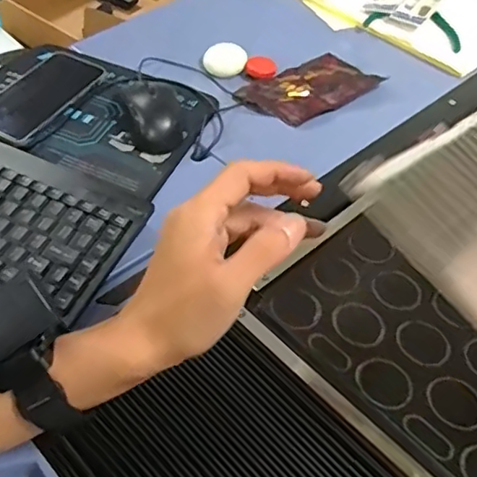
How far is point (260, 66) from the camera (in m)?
0.735
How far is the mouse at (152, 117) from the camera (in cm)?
60.3
